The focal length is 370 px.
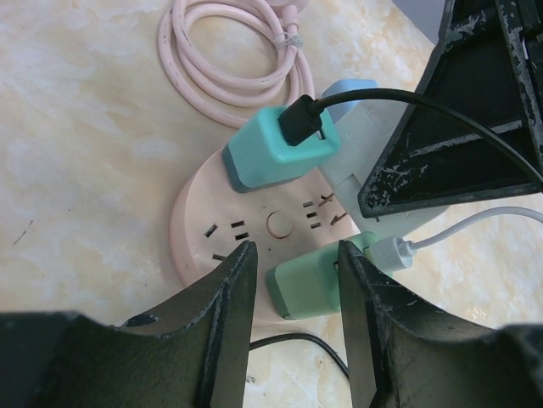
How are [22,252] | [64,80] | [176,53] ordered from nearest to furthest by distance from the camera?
1. [22,252]
2. [64,80]
3. [176,53]

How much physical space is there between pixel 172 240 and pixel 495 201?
32.4 centimetres

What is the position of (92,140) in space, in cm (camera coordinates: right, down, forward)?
(-9.1, -3.2, 19.4)

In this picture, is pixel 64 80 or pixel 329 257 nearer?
pixel 329 257

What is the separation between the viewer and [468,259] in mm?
308

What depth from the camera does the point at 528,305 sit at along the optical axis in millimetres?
331

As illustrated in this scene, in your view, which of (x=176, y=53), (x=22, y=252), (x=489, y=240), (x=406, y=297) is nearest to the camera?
(x=406, y=297)

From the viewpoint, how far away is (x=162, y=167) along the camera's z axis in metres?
0.206

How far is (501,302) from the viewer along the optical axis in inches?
12.36

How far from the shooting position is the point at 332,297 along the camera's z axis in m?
0.155

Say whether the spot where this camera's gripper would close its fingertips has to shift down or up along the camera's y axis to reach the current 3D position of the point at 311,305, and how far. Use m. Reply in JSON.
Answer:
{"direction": "down", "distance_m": 0.026}

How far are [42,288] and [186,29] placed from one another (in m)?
0.174

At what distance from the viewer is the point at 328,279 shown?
153 mm

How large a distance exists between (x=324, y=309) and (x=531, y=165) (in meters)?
0.098

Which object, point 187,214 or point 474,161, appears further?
point 187,214

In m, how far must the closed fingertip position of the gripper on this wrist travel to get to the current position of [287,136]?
0.048

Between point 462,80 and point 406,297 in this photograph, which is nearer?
point 406,297

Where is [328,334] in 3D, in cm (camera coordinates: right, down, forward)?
(3.6, 8.0, 22.4)

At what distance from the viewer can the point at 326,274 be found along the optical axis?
6.03 inches

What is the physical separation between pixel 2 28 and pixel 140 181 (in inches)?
3.90

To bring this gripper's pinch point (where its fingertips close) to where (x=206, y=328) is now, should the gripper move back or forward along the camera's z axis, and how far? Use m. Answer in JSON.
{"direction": "back", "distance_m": 0.079}

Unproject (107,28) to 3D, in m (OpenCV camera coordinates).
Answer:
(-0.094, -0.101, 0.216)

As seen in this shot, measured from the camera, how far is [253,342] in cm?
20.0

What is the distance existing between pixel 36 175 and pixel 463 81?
0.190 meters

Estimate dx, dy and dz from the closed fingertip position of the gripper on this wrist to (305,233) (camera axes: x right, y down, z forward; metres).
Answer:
(0.008, -0.003, 0.051)

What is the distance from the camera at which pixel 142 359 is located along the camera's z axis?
0.153 feet

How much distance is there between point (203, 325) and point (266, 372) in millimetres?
146
